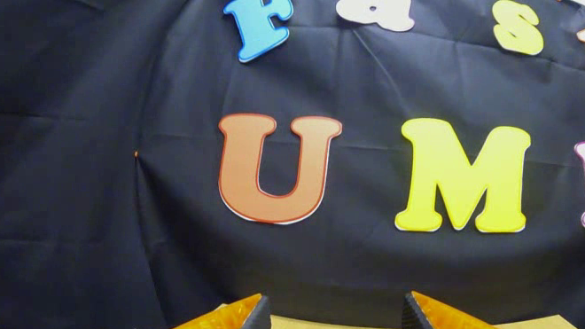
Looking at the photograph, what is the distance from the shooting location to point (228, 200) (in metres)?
0.69

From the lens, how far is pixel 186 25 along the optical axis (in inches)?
30.08

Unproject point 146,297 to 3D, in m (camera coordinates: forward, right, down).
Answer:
(0.679, -0.457, 0.428)

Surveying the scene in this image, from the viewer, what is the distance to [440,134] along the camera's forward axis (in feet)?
1.88

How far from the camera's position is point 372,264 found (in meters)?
0.59

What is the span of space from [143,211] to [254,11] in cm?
71.5

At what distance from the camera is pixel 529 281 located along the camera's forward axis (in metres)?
0.47

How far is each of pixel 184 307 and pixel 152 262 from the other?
17.9 centimetres

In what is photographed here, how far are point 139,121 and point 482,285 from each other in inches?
41.34

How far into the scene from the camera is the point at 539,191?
1.604 feet

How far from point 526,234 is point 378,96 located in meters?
0.54

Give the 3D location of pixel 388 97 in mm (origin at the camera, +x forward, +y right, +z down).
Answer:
(614, 217, -181)

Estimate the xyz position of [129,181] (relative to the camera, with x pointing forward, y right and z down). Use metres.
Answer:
(0.705, -0.462, 0.045)

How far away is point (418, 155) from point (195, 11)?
2.746 feet

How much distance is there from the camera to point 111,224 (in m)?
0.63

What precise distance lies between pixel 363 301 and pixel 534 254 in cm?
46.4

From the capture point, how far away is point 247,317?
11.9 centimetres

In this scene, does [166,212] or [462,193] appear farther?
[166,212]

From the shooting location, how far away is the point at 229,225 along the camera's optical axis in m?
0.69

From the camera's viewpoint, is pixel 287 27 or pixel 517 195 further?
pixel 287 27
